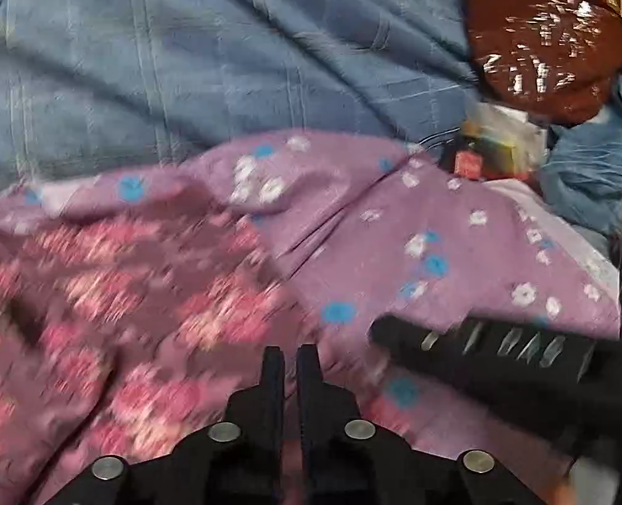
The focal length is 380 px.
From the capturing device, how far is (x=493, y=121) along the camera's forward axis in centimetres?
52.2

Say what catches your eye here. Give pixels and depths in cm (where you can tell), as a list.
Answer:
- shiny dark red bag (547, 48): 46.4 cm
- blue checked blanket (171, 42): 35.0 cm
- small garment (84, 319)
- lilac flowered sheet (454, 258): 31.4 cm

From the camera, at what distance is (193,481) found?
62 millimetres

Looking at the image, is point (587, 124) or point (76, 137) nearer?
point (76, 137)

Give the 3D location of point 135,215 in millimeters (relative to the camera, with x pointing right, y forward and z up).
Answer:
(-143, 289, 31)

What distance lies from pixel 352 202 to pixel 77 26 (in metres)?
0.35

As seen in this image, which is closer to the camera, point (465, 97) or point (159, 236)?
point (159, 236)

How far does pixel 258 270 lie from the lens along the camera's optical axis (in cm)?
26.4

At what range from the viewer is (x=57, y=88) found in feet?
1.02

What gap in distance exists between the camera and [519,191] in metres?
0.45

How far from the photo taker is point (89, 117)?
33.5 centimetres

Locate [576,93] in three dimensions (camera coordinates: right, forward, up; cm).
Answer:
(43.8, 47.3, 26.0)

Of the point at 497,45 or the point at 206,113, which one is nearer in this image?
the point at 206,113

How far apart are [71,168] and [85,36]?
0.478ft

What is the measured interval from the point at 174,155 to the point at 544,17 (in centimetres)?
60.4

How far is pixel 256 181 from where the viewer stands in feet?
1.15

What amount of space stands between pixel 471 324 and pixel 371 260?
0.14 m

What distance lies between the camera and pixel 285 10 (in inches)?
15.20
